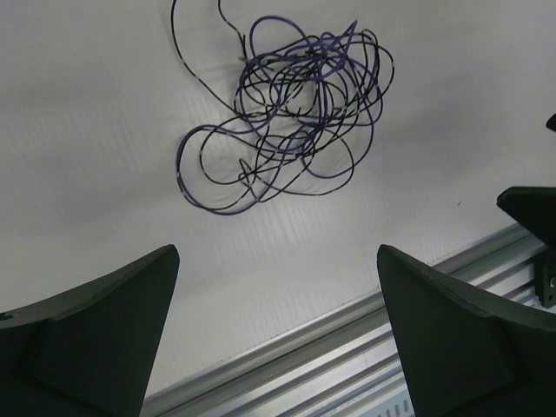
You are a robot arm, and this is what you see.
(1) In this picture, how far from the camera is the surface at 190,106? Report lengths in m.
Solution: 0.227m
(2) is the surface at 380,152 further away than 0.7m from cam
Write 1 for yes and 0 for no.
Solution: 0
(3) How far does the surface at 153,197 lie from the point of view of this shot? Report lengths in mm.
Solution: 234mm
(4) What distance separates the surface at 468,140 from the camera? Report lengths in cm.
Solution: 30.1cm
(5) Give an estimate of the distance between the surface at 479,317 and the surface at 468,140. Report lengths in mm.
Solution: 281mm
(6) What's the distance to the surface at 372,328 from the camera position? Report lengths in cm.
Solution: 32.1cm
